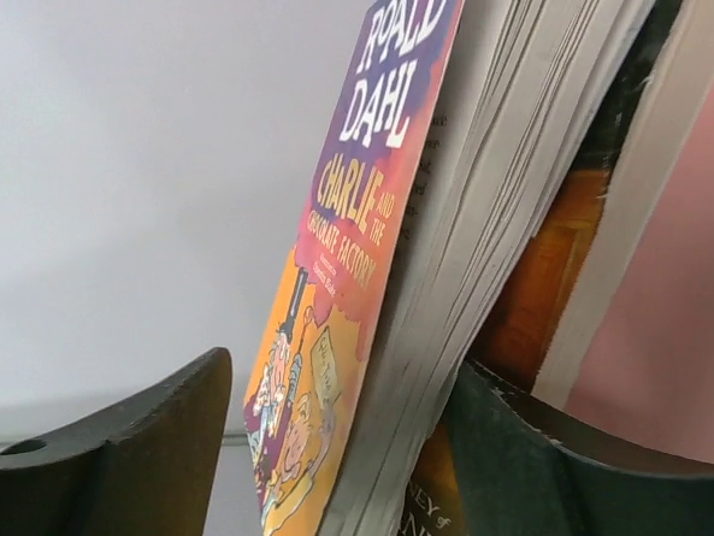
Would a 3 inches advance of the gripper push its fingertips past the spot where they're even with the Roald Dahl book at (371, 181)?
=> yes
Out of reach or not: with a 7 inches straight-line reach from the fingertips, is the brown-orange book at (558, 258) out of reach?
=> no
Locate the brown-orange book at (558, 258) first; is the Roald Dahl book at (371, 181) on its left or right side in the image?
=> left
